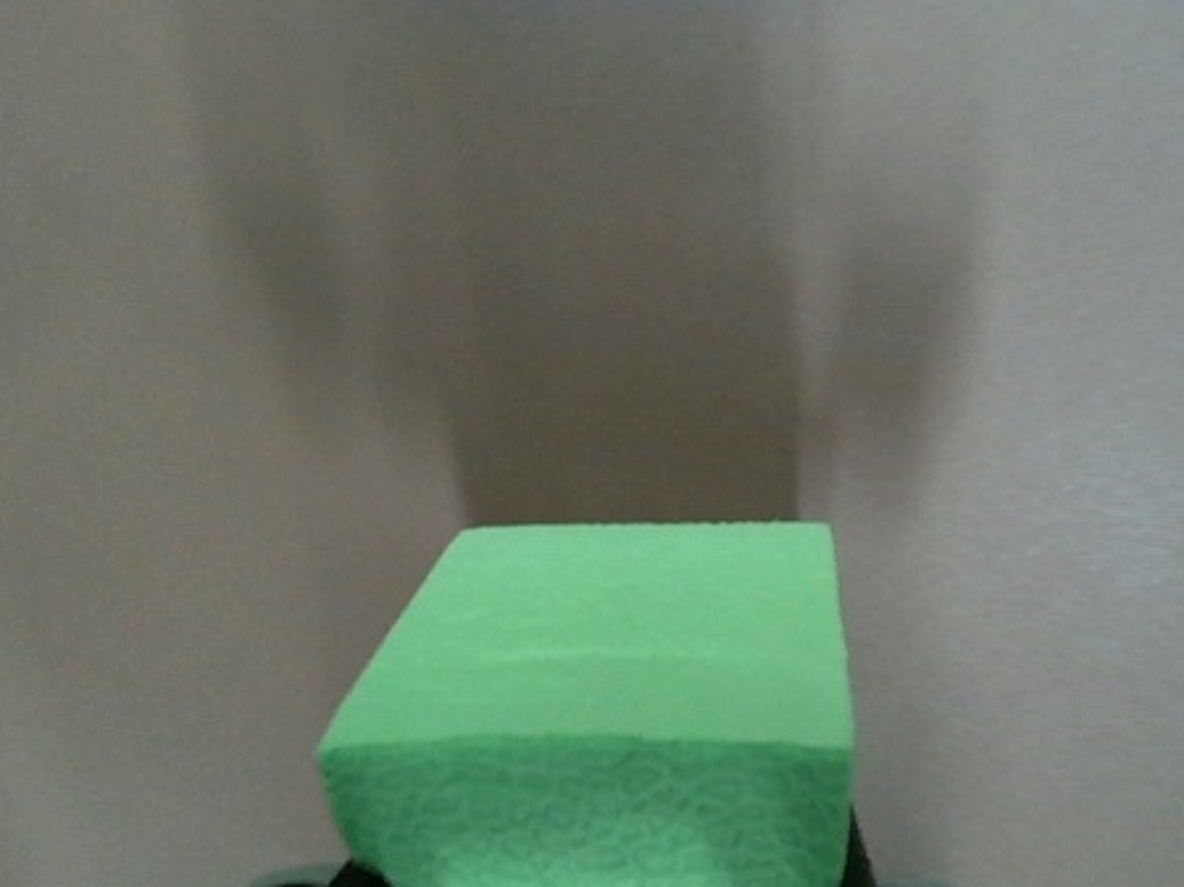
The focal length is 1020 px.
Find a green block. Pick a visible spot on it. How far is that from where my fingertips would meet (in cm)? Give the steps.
Where the fingertips would meet: at (631, 855), depth ≈ 16.4 cm
Green block: at (585, 759), depth ≈ 10.8 cm
Forward = object depth - fingertip depth = 10.8 - 16.4 = -5.6 cm
Right of the fingertips ≈ -0.1 cm
Down from the fingertips ≈ -3.1 cm
Distance = sqrt(forward^2 + right^2 + down^2) = sqrt((-5.6)^2 + (-0.1)^2 + (-3.1)^2) = 6.4 cm
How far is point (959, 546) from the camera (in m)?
0.199
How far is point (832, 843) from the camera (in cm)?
11.2
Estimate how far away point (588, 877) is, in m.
0.113
